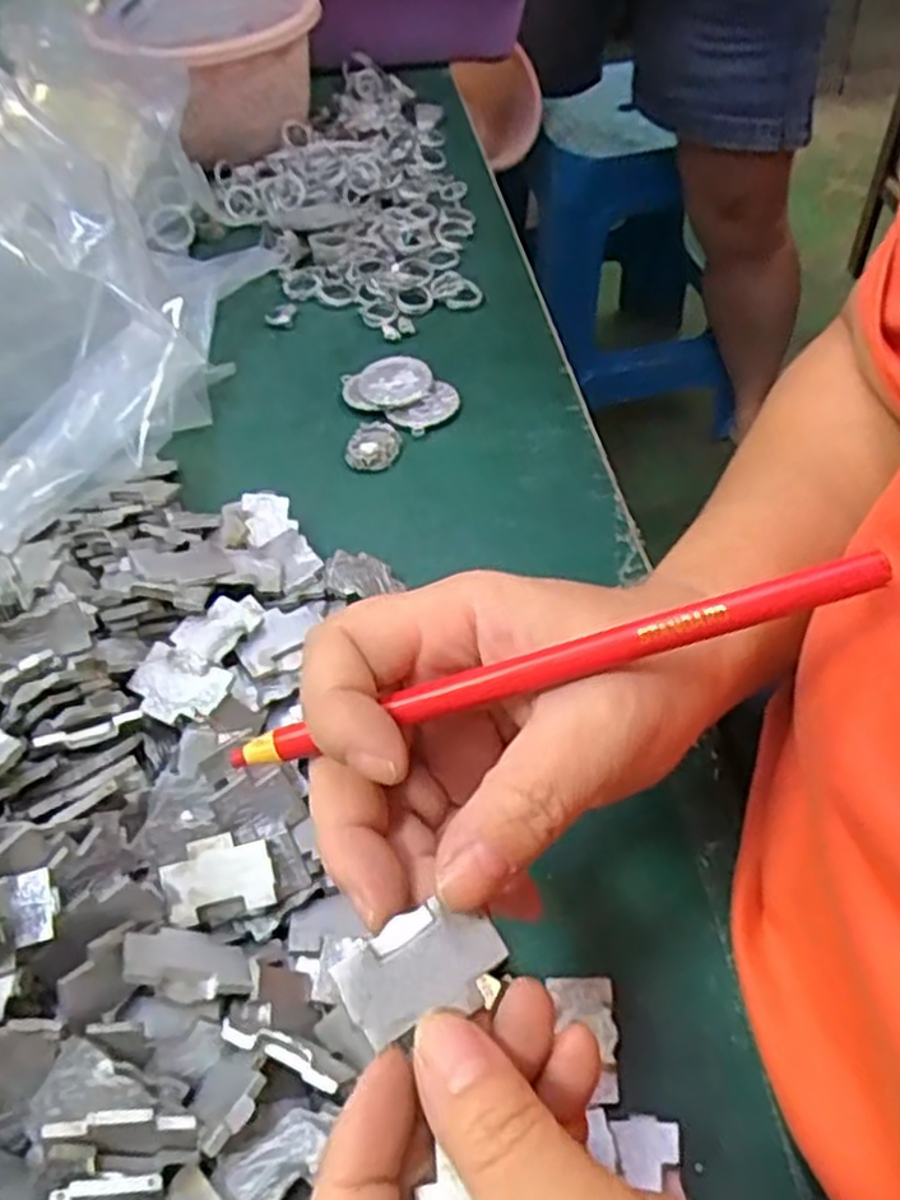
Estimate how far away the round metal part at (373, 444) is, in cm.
42.6
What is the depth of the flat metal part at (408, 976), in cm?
19.6
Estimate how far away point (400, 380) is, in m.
0.445
